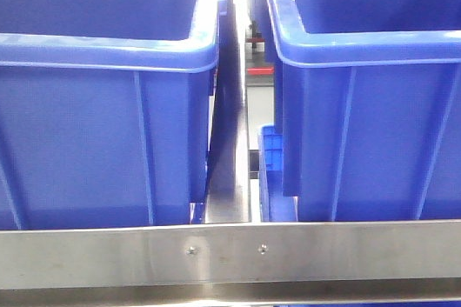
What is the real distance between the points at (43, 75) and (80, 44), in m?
0.042
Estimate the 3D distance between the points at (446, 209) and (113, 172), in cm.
26.3
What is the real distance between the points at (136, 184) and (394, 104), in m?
0.197
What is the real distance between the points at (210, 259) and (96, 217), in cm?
9.8
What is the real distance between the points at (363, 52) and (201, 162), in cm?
15.9
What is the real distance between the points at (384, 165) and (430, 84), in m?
0.069
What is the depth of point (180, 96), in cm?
28.6
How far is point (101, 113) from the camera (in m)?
0.291
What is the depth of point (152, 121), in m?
0.295
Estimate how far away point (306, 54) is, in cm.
25.3
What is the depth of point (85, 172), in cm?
31.8
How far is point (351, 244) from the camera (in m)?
0.345
